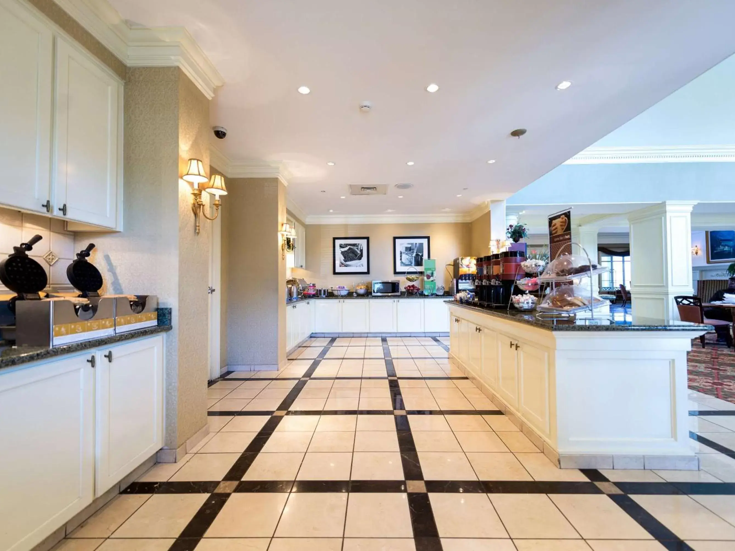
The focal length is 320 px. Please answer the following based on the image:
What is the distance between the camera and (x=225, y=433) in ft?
8.45

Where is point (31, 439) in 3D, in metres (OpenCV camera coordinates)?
(-1.34, 0.66, 1.28)

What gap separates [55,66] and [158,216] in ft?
2.93

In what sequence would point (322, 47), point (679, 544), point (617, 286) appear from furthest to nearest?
point (617, 286) → point (322, 47) → point (679, 544)

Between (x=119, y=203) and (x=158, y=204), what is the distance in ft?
0.79

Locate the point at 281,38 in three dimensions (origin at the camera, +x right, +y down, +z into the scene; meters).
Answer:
(-0.58, -1.61, 2.16)

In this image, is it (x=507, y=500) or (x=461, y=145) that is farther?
(x=461, y=145)

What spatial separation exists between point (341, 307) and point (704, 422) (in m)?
5.81

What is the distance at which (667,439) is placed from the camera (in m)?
2.03

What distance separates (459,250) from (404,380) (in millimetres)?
4754

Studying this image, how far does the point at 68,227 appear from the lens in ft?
6.82

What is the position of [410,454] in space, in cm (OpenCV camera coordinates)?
(30, 126, 223)

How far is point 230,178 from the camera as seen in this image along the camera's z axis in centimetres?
438

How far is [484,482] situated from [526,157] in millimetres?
3903

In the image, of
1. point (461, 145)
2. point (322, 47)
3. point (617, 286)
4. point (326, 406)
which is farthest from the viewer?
point (617, 286)

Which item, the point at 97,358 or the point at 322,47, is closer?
the point at 97,358

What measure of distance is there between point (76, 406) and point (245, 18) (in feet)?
7.76

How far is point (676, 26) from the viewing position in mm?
2059

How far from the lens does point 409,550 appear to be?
141 centimetres

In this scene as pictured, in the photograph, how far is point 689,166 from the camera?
21.4ft

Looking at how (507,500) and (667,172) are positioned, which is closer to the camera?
(507,500)

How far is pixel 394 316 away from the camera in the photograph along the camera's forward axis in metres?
7.28

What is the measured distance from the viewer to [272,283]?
441cm
